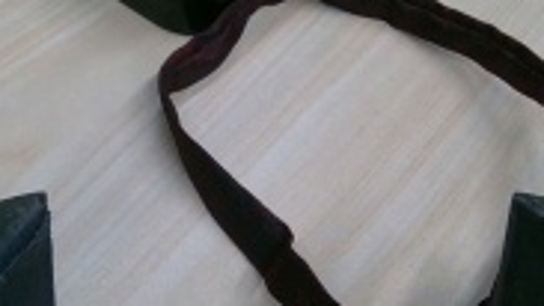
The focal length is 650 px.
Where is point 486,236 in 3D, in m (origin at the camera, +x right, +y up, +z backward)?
(0.063, -0.025, -0.194)

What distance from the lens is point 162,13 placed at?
0.213m

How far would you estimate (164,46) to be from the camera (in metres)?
0.214

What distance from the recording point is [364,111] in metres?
0.213

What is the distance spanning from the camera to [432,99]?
22.2 cm

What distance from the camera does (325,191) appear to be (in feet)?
0.631

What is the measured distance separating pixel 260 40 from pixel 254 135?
41 mm

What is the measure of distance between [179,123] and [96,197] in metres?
0.036

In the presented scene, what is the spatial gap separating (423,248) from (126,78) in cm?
10.4

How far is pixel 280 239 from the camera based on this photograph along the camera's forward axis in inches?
6.59

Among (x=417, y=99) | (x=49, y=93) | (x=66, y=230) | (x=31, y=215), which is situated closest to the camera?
(x=31, y=215)

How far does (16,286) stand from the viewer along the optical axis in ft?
0.258

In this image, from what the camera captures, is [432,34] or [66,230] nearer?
[66,230]

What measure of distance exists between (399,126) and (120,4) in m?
0.102

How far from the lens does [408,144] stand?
209 mm

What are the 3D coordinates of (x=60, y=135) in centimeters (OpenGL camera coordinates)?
(-6.2, 0.5, -18.6)

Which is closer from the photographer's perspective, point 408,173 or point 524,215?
point 524,215
